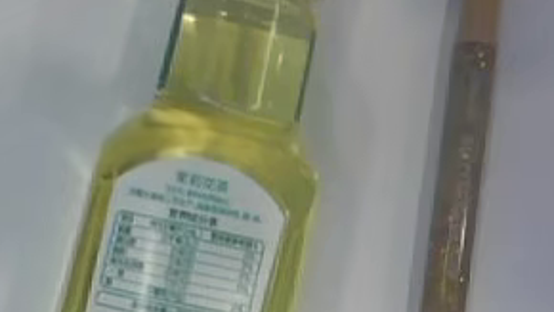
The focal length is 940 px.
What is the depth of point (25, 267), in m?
0.290
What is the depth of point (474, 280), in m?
0.305
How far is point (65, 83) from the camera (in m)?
0.295
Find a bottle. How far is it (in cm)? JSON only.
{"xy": [203, 192], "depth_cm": 23.5}
